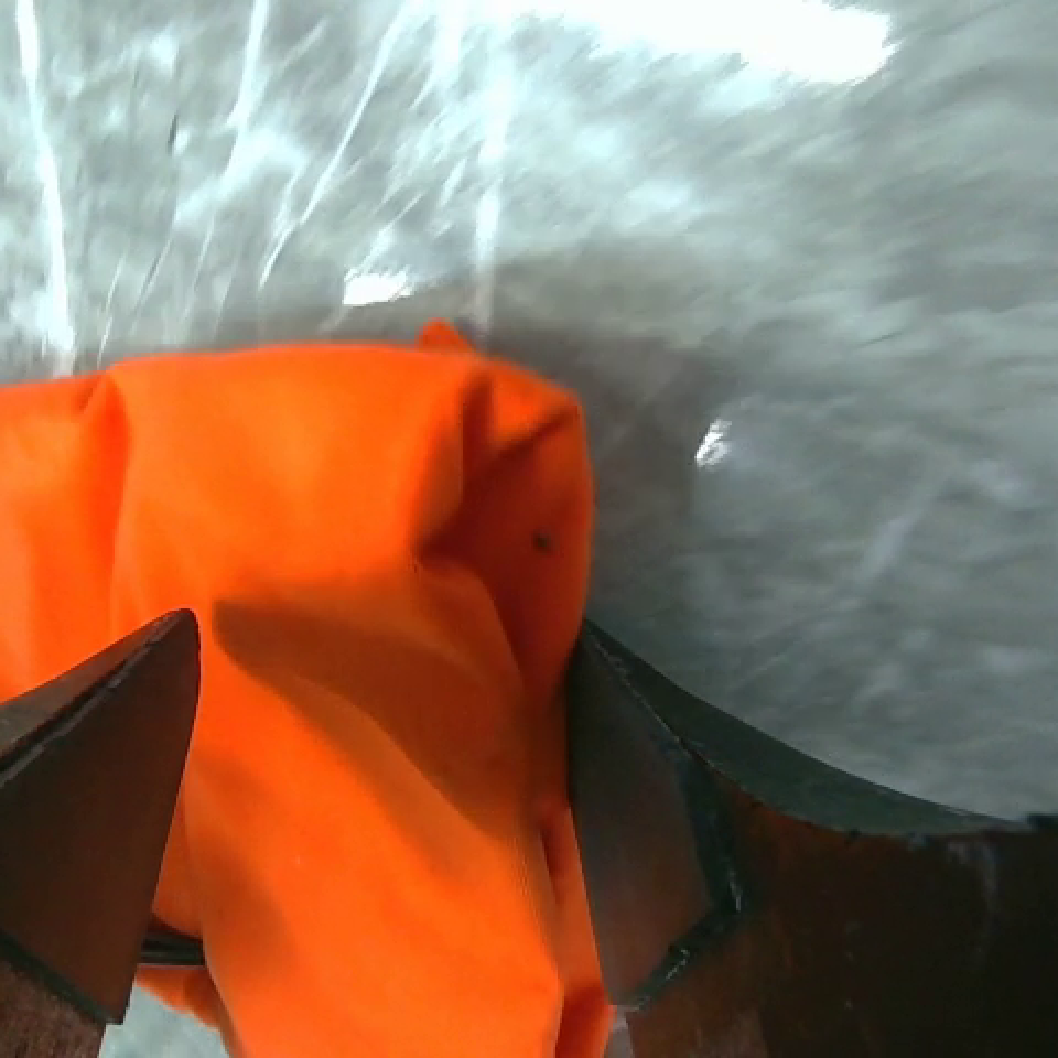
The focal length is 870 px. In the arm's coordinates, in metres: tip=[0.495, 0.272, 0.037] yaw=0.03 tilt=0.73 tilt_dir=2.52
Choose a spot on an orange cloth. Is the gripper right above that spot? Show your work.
Orange cloth: pixel (366, 512)
Where the gripper would land: (373, 632)
Error right in the image ≈ 0.004 m
Error up in the image ≈ 0.026 m
Image right, in the arm's axes = (cos(yaw), sin(yaw)) = (cos(0.03), sin(0.03)) = (1.000, 0.030)
Image up, in the arm's axes = (-sin(yaw), cos(yaw)) = (-0.030, 1.000)
Move = error right · image right + error up · image up = 0.004 · (1.000, 0.030) + 0.026 · (-0.030, 1.000) = (0.003, 0.026) m
Goal = tip + move = (0.495, 0.272) + (0.003, 0.026) = (0.498, 0.298) m
Length of the move = √(0.003² + 0.026²) = 0.026 m
Lined up (within 0.02 m)? 0.026 ≥ 0.02, so no
